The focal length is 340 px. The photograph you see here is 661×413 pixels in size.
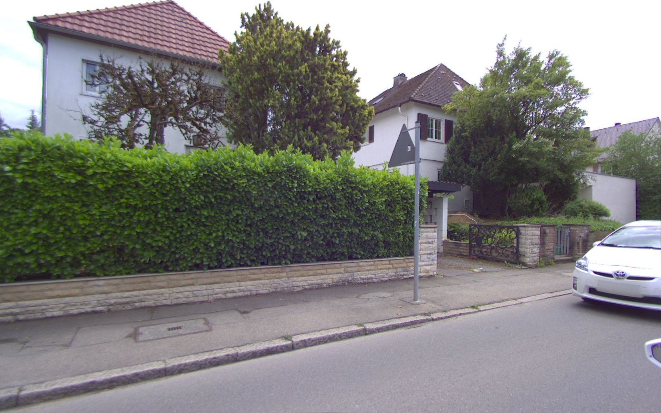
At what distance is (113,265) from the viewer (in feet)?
15.9

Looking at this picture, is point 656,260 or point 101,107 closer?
point 656,260

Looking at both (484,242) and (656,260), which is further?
(484,242)

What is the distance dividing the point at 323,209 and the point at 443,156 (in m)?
15.1

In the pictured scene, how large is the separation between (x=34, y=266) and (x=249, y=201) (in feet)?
9.33

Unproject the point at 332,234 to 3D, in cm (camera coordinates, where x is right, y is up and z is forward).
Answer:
(0, -47, 646)

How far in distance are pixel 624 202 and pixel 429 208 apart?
1686 centimetres

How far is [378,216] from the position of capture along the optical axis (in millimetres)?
6965

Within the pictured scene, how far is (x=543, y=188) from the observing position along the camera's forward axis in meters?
16.3

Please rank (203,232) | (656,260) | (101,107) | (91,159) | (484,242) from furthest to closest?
1. (484,242)
2. (101,107)
3. (656,260)
4. (203,232)
5. (91,159)

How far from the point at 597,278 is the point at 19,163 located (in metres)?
9.02

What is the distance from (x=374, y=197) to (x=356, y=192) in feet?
1.49

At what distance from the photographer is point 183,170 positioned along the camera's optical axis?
4.88 metres

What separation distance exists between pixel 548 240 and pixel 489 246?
170cm

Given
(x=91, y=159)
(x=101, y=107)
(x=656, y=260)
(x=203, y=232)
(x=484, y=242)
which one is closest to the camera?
(x=91, y=159)

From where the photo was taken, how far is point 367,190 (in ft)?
21.9

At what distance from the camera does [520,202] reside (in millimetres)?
14211

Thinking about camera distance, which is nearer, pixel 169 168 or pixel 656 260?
pixel 169 168

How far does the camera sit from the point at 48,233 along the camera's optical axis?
14.2 feet

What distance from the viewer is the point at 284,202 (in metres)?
5.74

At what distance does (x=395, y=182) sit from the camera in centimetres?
706

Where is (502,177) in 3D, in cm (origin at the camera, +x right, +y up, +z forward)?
(743, 131, 1487)

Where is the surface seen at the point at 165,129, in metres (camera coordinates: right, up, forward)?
(-6.06, 2.75, 12.22)
